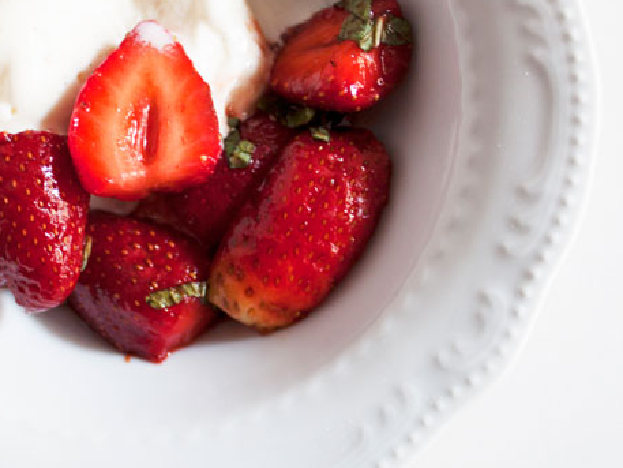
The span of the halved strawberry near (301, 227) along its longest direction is 4.2 centimetres.
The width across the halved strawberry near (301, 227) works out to 2.3 centimetres.
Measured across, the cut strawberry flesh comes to 2.7 centimetres.
